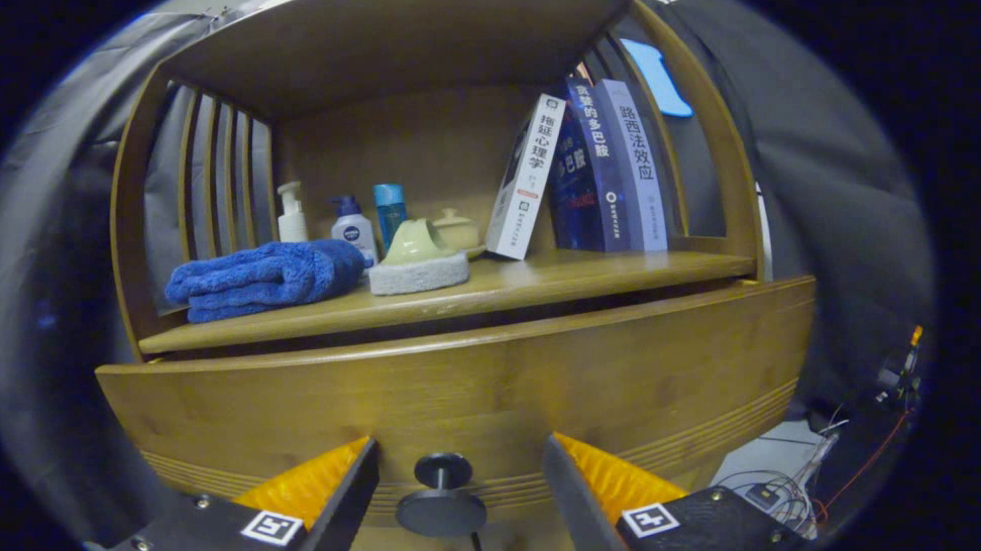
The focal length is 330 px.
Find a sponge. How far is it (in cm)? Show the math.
Location: (441, 271)
Edges: (368, 281), (468, 267)
Size in the image = sqrt((468 - 368)**2 + (281 - 267)**2) = 101 px
Physical size ~ 7.1 cm
Depth = focal length * physical size / size in the image = 330 * 7.1 / 101 = 23.2 cm
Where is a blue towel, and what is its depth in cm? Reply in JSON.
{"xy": [285, 273], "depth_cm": 23.4}
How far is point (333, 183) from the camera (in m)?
0.488
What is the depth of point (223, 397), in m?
0.141
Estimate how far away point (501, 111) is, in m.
0.467
